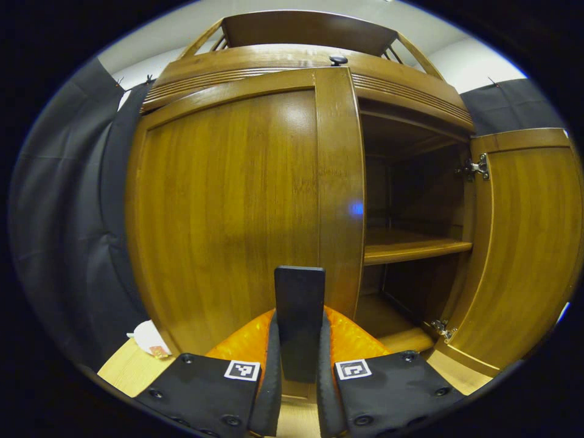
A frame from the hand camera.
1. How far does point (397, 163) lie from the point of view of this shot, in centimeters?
51.8 cm
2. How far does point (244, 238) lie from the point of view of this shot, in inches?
6.3 in
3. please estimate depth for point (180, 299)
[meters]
0.184 m
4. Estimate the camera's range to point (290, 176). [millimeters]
152 mm
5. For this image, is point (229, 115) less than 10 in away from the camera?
Yes
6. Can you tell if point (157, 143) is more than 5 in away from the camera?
Yes
